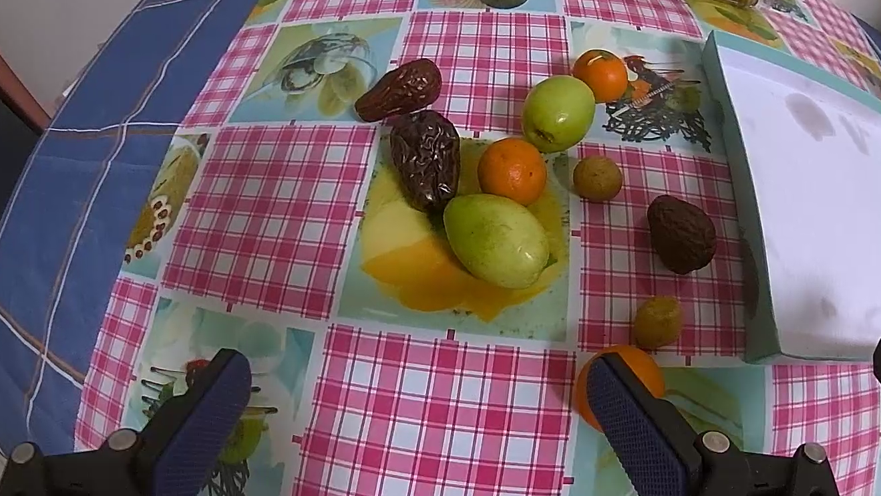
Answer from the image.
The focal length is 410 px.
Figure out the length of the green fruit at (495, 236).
5.3 centimetres
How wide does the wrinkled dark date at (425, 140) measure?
3.4 centimetres
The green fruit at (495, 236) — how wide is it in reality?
3.7 centimetres
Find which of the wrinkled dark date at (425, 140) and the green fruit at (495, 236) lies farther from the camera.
The wrinkled dark date
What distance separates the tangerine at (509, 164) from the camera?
19.1 centimetres
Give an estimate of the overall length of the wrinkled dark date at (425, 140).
5.3 centimetres
